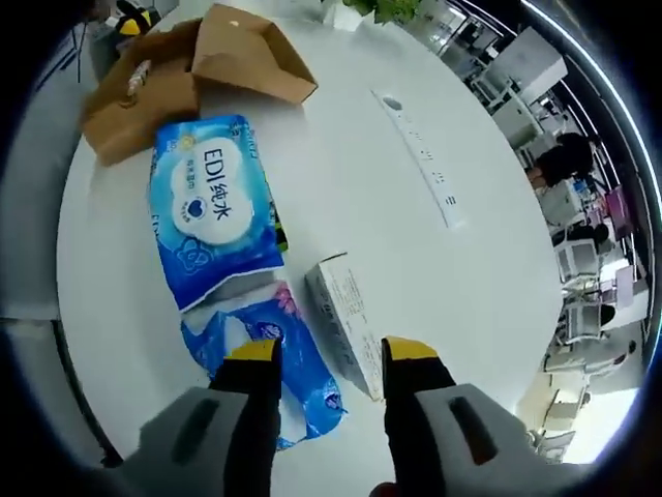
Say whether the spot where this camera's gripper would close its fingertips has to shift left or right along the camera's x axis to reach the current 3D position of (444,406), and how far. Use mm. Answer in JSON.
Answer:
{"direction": "right", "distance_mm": 25}

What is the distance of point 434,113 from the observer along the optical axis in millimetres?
384

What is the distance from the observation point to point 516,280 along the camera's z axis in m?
0.32

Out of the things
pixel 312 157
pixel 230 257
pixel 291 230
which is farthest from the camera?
pixel 312 157

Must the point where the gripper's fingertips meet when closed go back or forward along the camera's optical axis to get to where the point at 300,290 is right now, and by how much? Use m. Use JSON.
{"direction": "forward", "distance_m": 0.074}

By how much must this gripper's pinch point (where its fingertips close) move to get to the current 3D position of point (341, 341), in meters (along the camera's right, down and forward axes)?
(-0.004, 0.018, 0.027)

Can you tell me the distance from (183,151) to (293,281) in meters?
0.17

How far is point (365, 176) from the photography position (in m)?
0.26

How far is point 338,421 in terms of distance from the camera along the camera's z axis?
13.2cm

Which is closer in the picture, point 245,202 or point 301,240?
point 245,202

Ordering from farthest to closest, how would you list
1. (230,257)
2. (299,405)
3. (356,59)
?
(356,59)
(230,257)
(299,405)

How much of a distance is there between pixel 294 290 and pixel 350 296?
0.07 metres

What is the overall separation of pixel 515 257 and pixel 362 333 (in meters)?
0.42

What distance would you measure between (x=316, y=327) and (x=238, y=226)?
116 mm

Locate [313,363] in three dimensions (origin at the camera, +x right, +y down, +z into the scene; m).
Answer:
(-0.013, 0.085, 0.139)

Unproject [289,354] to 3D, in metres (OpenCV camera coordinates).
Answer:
(-0.029, 0.075, 0.133)

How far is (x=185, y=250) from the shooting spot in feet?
0.49

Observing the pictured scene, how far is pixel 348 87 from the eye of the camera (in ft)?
1.04

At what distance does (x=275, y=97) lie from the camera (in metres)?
0.26

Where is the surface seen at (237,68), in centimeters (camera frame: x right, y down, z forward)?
(-9.8, -18.2, 15.5)

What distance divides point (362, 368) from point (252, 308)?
0.292ft

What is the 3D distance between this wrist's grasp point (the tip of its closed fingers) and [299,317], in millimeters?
44

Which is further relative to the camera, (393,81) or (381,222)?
(393,81)

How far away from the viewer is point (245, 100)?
0.24 meters

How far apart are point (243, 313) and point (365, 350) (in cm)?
9.0

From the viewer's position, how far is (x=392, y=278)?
0.23 m
